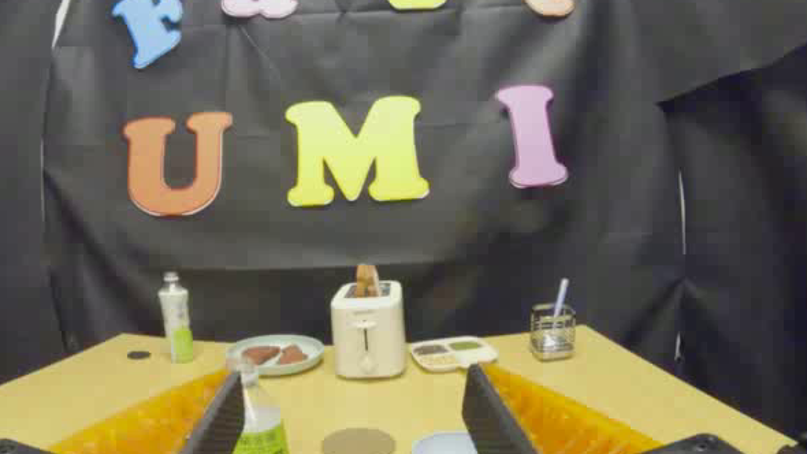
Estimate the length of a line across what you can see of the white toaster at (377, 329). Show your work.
True size ≈ 11.9 cm
Edges: (332, 332), (403, 328)
Size in pixels = √((403 − 332)² + (332 − 328)²) = 71 px
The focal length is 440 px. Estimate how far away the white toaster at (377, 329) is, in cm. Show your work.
Depth = focal length × true size / size in pixels = 440 × 11.9 / 71 = 73.7 cm
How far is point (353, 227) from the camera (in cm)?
104.5
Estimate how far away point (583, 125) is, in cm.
105.6
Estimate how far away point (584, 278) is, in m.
0.996
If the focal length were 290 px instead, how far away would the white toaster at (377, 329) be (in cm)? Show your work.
Depth = focal length × true size / size in pixels = 290 × 11.9 / 71 = 48.6 cm
